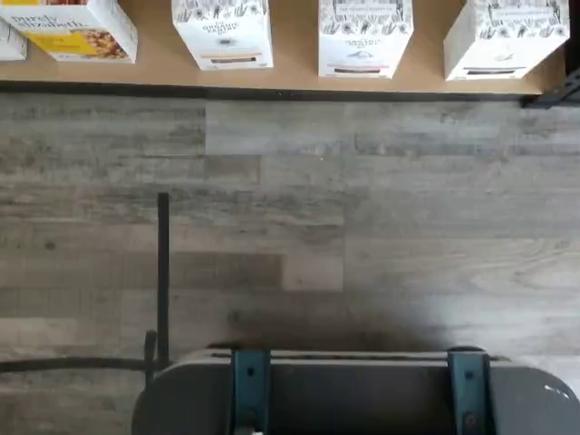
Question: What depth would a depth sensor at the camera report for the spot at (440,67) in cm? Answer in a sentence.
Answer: Seen from the camera, the spot at (440,67) lies at a depth of 88.5 cm.

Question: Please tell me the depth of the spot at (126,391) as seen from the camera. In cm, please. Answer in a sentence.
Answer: From where the picture was taken, the spot at (126,391) is about 93.5 cm away.

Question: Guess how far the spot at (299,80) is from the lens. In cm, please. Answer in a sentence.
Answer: In camera coordinates, the spot at (299,80) has a depth of 89.1 cm.

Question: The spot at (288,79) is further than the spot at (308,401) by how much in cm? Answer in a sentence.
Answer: In this image, the spot at (288,79) is behind the spot at (308,401) by roughly 28.8 cm.

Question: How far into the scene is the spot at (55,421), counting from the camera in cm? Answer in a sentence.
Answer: In camera coordinates, the spot at (55,421) has a depth of 93.7 cm.

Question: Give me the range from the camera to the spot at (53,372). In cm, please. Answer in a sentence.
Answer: In this image, the depth of the spot at (53,372) is roughly 94.3 cm.

